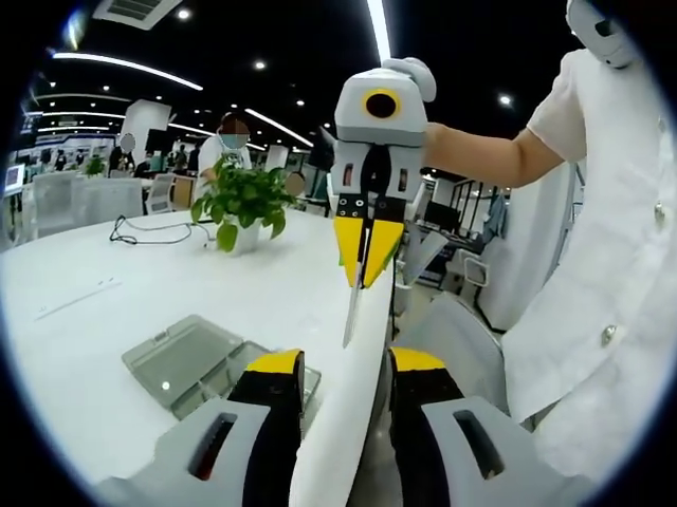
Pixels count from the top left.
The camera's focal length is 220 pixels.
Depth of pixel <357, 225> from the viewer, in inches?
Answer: about 5.9 inches
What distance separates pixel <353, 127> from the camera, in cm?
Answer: about 16.4 centimetres
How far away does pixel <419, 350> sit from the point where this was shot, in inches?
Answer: about 12.0 inches
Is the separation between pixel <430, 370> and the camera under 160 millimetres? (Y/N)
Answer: Y
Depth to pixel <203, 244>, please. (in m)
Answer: about 0.658 metres
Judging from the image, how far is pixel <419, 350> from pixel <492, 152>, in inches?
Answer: about 12.6 inches
